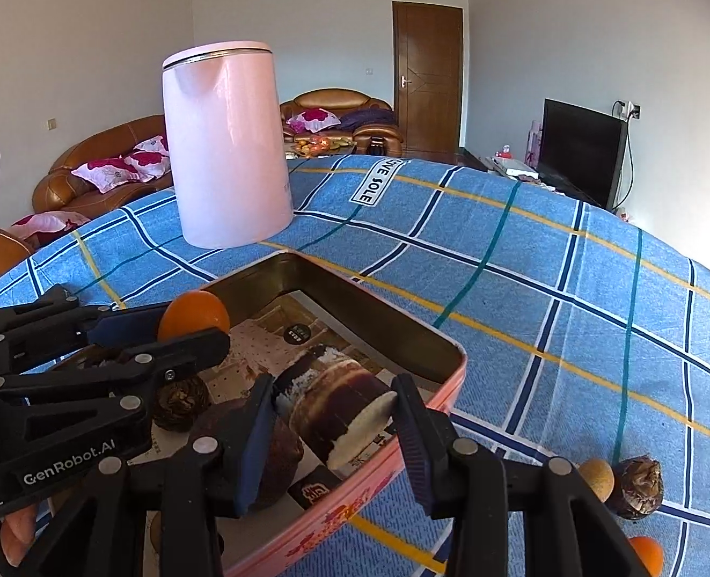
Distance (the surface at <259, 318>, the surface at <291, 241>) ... 12.7cm
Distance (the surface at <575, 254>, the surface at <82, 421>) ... 36.3cm
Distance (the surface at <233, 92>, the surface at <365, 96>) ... 373.3cm
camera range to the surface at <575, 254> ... 26.7cm
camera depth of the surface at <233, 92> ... 25.4cm
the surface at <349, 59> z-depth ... 332.0cm
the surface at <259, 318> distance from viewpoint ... 23.4cm
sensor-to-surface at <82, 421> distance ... 6.7cm
